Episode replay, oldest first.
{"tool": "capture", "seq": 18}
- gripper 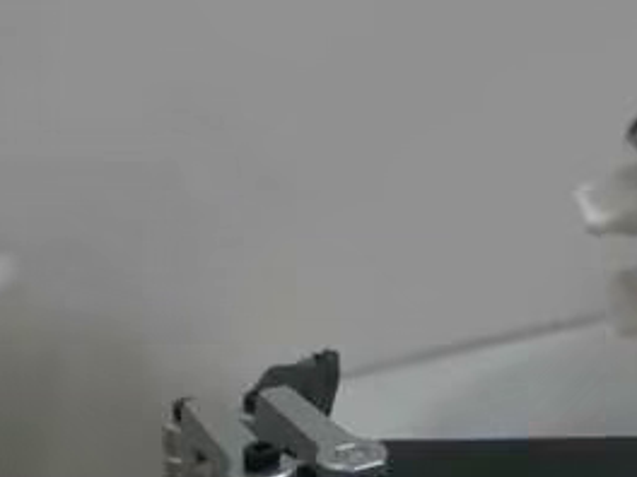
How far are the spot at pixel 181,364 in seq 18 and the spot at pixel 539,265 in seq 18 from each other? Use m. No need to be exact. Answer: 0.36
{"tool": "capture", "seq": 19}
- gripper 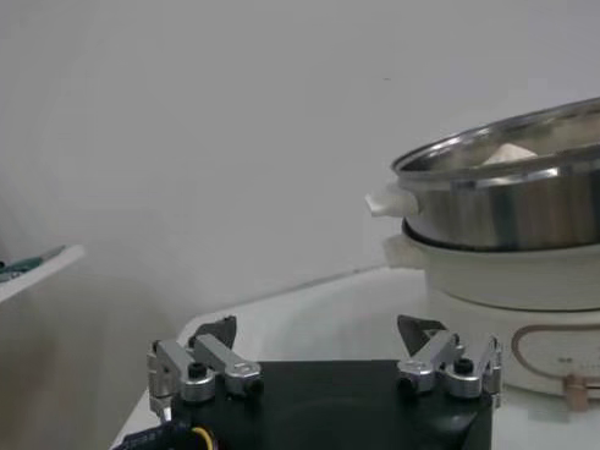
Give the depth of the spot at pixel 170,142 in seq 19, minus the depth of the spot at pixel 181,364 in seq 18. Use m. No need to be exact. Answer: -0.11
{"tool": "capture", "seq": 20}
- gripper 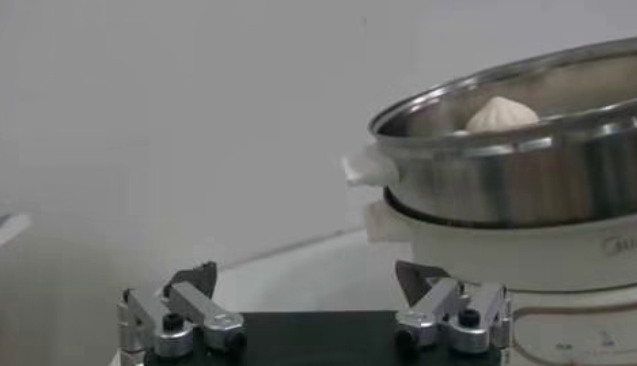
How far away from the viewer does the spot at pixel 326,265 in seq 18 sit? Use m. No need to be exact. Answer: 0.77
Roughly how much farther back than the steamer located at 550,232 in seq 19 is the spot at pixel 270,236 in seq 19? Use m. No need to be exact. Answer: 0.46
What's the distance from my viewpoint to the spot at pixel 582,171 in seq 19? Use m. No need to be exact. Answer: 0.28
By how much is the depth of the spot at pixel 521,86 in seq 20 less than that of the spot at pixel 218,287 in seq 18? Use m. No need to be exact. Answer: 0.26
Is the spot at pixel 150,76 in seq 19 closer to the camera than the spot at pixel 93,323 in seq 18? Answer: yes
